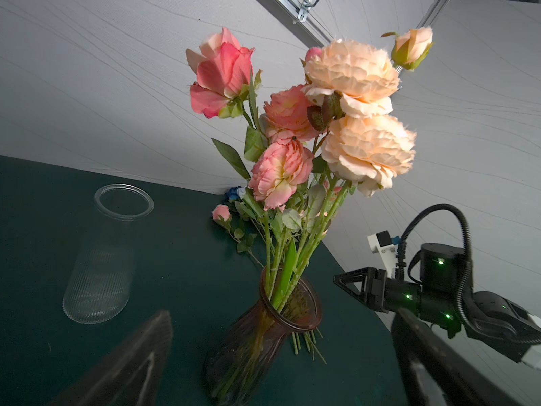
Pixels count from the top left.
Q: Moving straight at a fixed speed, which of the cream flower at [368, 153] or the brown vase would take the camera fewer seconds to touch?
A) the cream flower
B) the brown vase
A: A
Q: From the camera's angle, does the cream flower at [368, 153] head right if it's pushed away from the brown vase?
A) no
B) yes
A: B
Q: Which sits closer to the frame's right border: the brown vase or the cream flower at [368, 153]?
A) the brown vase
B) the cream flower
A: B
Q: Does the cream flower at [368, 153] fail to be farther from the camera than the brown vase?
A) yes
B) no
A: A
